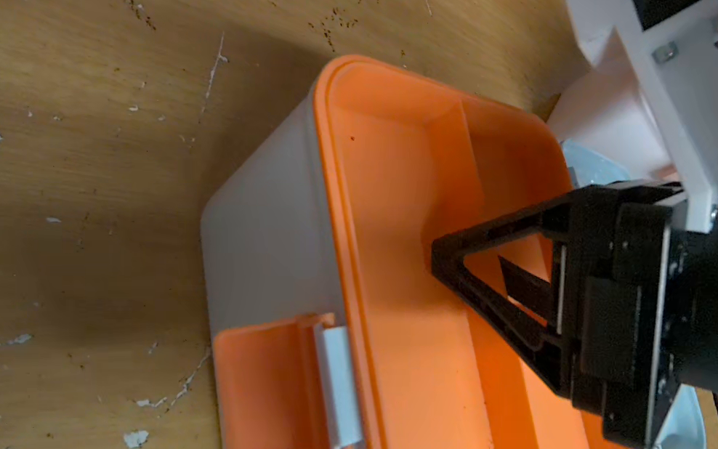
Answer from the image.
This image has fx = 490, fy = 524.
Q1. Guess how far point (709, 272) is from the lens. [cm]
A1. The depth is 12.9 cm.

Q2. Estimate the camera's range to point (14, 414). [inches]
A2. Roughly 8.6 in from the viewpoint.

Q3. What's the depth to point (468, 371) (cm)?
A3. Somewhere near 20.4 cm.

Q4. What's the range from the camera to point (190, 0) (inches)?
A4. Estimated at 12.4 in.

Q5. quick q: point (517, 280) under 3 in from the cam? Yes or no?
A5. No.

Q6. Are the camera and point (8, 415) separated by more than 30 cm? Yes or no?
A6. No.

